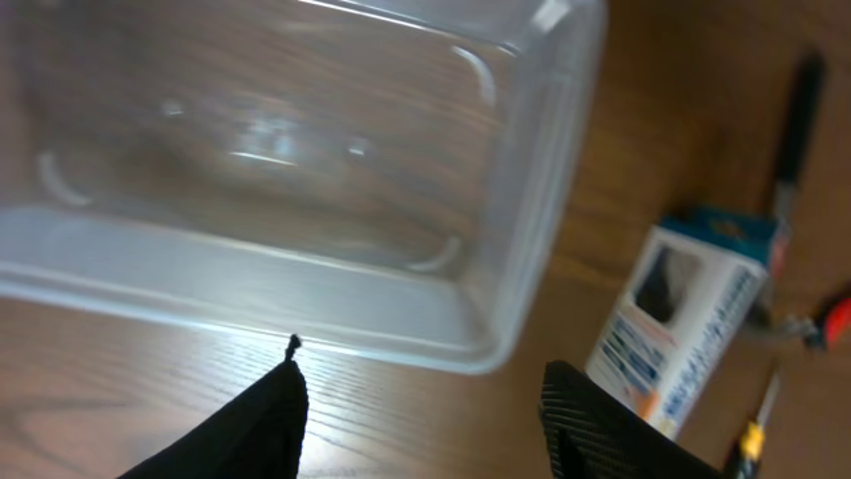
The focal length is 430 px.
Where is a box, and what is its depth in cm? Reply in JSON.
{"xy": [708, 254], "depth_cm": 24.2}
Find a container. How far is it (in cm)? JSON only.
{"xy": [287, 161], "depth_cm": 28.1}
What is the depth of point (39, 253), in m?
0.287
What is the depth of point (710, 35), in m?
0.276
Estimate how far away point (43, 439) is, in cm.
31.5
